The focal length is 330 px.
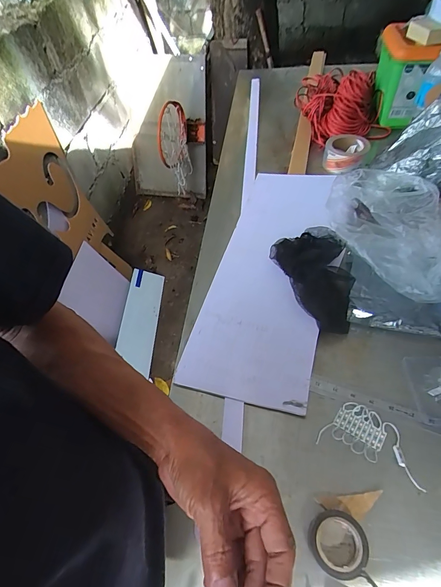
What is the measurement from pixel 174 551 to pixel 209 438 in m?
0.208

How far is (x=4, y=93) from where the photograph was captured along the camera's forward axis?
101.8 centimetres

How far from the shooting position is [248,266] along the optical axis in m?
0.616

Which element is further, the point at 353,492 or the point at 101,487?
the point at 353,492

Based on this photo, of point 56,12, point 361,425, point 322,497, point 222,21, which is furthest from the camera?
point 222,21

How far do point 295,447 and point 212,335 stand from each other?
0.678ft

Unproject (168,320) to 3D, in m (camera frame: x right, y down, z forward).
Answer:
(-0.231, 0.121, 1.485)

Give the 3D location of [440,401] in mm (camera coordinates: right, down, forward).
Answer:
(301, 148, 454)

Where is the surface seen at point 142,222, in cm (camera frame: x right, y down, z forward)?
(-45.8, -41.8, 194.5)

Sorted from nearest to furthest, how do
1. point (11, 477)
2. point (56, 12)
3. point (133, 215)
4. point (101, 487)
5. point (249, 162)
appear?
point (11, 477) → point (101, 487) → point (249, 162) → point (56, 12) → point (133, 215)

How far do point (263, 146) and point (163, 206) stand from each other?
1056mm

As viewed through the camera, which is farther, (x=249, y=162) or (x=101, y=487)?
(x=249, y=162)

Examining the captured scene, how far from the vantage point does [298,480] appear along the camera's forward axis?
417 millimetres

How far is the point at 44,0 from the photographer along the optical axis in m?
1.215

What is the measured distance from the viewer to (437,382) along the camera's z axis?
0.457 metres

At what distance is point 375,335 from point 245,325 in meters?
0.208

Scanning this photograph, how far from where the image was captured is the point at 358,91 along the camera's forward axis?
0.925 m

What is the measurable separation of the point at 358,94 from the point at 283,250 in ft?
1.947

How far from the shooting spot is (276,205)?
29.36 inches

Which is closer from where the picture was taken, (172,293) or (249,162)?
(249,162)

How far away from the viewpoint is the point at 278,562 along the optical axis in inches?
9.31

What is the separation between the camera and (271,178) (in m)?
0.813

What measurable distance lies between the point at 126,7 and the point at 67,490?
7.656 feet
